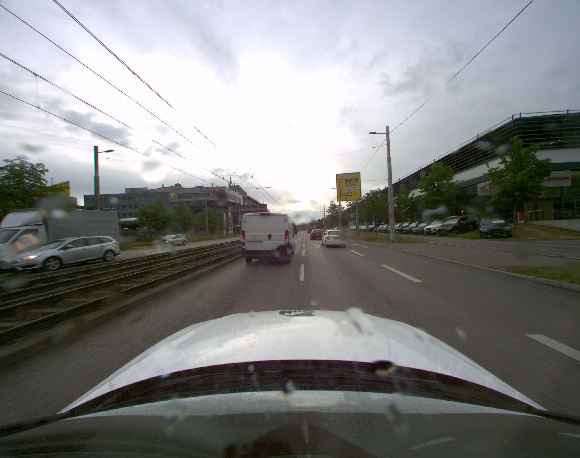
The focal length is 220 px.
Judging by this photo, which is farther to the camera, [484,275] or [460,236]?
[460,236]

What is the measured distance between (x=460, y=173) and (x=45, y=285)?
46180 millimetres

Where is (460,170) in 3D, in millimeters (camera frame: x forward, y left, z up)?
(35289, -27009, 9237)

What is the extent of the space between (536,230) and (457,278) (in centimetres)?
1775

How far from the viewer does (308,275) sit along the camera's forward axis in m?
6.96

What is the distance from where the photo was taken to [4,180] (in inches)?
686

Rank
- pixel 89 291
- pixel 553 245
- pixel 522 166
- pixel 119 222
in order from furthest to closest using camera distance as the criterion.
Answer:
pixel 522 166 → pixel 119 222 → pixel 553 245 → pixel 89 291

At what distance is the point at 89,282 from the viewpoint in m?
6.53

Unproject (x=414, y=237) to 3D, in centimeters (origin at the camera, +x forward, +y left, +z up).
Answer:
(2193, -1217, -98)

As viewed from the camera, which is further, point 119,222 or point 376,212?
point 376,212

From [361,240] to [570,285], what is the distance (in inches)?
763

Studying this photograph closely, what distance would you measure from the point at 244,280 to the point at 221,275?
4.07ft

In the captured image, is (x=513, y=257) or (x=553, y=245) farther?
(x=553, y=245)

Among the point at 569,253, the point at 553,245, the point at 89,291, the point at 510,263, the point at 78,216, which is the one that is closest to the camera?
the point at 89,291

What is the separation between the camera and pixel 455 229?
20714 mm

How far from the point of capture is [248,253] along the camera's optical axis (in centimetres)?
839

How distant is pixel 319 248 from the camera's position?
16.7m

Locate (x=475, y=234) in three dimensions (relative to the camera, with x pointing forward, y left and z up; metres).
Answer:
(17.58, -14.68, -0.58)

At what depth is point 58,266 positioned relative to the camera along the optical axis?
9.77 meters

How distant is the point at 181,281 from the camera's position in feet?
19.3

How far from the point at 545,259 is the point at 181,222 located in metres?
47.8

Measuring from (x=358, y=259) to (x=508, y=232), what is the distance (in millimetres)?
13943

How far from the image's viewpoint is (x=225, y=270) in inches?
316
